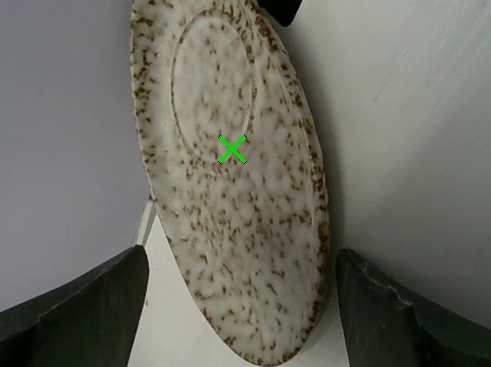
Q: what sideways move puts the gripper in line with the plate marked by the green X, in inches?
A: left by 0.2
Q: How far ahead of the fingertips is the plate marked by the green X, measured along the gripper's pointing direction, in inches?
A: 2.0
